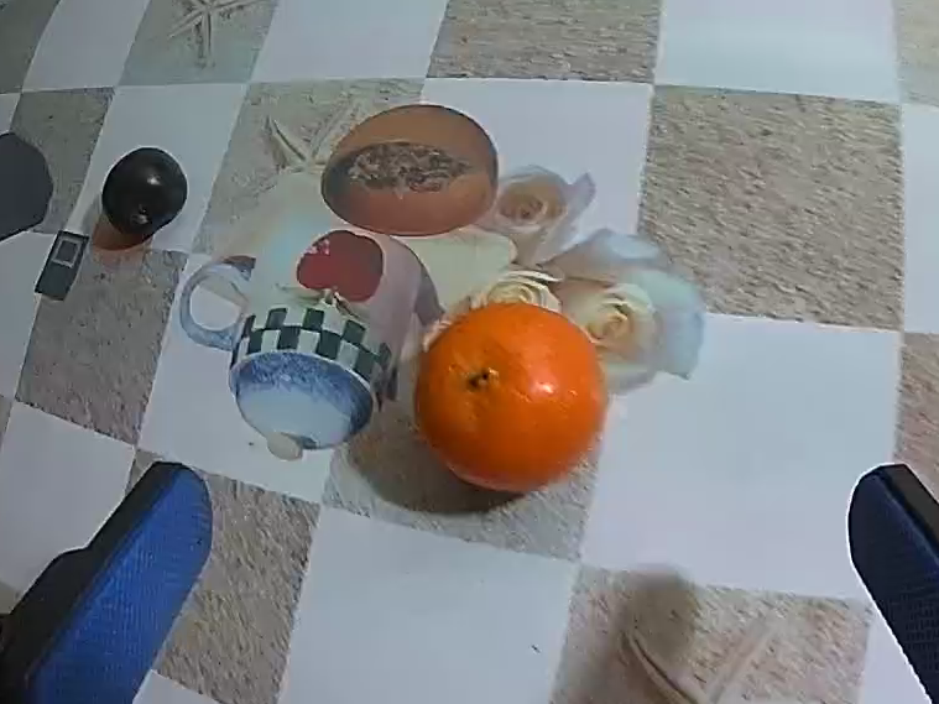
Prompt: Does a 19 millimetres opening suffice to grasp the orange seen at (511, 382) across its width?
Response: no

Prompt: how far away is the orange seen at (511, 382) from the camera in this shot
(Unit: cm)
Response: Around 14.3 centimetres.

